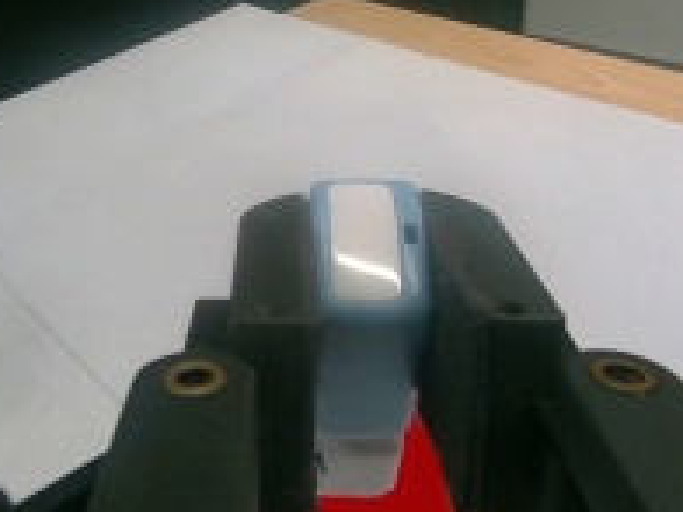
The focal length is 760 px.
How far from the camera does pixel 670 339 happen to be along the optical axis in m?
0.274

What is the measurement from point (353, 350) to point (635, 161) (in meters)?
0.313

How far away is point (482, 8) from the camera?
1565 mm

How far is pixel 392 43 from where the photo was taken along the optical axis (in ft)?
1.826

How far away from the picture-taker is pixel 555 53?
1.699 feet

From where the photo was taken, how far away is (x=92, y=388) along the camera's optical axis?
281 mm

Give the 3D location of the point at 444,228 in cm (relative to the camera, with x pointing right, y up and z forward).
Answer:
(1.2, 0.3, 9.1)

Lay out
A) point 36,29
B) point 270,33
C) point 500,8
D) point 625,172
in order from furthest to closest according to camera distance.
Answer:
1. point 500,8
2. point 36,29
3. point 270,33
4. point 625,172

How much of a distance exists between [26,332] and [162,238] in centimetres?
7.6

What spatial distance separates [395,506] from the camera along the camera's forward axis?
0.712 feet

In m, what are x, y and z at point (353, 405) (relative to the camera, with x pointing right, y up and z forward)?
(0.001, -0.019, 0.098)

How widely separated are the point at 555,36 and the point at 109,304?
166.1 centimetres

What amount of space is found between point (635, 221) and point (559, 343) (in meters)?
0.277

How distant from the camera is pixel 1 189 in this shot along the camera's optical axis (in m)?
0.406

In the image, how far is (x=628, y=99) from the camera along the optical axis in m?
0.455

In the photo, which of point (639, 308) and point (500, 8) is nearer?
point (639, 308)

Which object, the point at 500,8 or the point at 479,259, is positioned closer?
the point at 479,259

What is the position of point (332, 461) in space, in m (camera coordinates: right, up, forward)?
(-0.001, -0.029, 0.111)

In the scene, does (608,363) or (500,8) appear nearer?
(608,363)

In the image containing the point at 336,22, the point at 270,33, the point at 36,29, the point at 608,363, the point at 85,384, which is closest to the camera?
the point at 608,363

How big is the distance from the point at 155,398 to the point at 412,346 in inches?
1.37

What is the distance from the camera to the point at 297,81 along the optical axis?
1.574 feet

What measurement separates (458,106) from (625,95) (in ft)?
0.361
